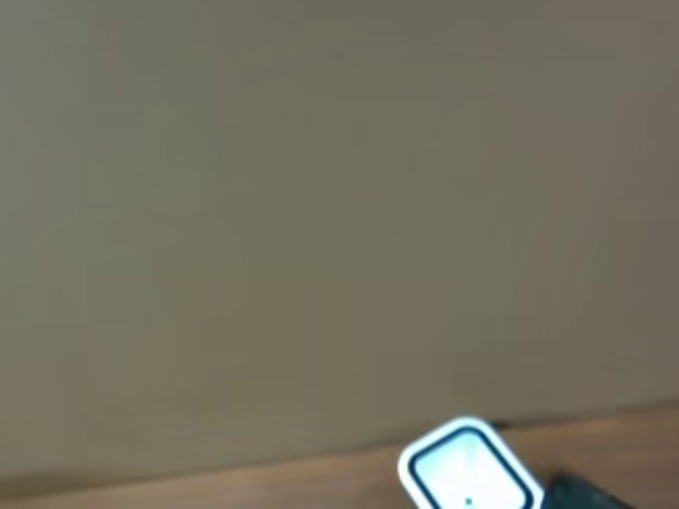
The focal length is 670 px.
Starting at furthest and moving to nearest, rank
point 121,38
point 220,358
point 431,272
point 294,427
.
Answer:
point 294,427 → point 220,358 → point 431,272 → point 121,38

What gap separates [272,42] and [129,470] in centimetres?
53.9

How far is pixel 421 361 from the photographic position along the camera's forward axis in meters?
0.64

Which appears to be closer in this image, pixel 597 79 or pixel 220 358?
pixel 597 79

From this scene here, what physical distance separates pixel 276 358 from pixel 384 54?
30.6 centimetres

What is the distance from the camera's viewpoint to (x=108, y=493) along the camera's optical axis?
77.3cm

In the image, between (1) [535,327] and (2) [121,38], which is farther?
(1) [535,327]

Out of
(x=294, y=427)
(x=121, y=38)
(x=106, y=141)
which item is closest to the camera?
(x=121, y=38)

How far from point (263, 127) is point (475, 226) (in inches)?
7.19

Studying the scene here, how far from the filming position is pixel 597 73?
478mm

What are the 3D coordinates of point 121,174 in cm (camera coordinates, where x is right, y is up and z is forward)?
(-17.6, 6.5, 52.3)

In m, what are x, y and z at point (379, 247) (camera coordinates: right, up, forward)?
(0.030, 0.006, 0.564)

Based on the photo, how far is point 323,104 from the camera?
48.9 centimetres

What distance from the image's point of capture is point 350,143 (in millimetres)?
508

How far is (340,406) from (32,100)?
1.338 ft

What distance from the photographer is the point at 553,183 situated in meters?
0.53

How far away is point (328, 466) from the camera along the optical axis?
71.4 centimetres

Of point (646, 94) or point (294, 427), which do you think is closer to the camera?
point (646, 94)

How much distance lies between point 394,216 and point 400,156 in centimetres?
5.3

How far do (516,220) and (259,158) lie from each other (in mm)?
202

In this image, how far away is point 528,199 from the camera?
536 millimetres

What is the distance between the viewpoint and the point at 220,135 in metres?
0.50

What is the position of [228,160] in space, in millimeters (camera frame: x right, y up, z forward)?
(-86, 73, 516)
